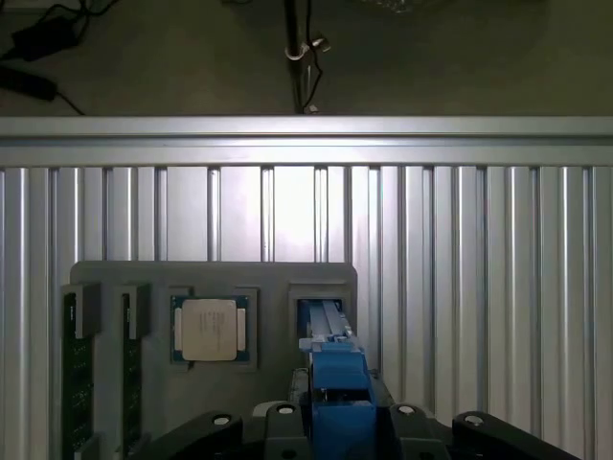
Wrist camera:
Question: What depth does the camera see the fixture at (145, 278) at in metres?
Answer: 0.267 metres

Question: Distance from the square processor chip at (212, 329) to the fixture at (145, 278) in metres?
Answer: 0.062 metres

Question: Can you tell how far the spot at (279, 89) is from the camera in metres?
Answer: 1.120 metres

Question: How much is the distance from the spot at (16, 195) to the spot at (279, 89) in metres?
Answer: 0.945 metres

